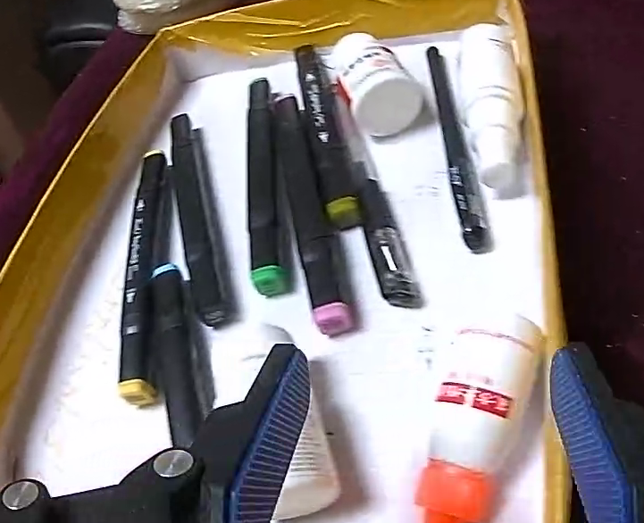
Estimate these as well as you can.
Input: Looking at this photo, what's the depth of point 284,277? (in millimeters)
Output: 222mm
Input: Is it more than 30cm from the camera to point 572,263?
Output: No
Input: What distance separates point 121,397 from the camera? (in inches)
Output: 8.6in
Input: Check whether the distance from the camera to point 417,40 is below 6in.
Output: No
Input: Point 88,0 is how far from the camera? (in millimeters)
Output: 1264mm
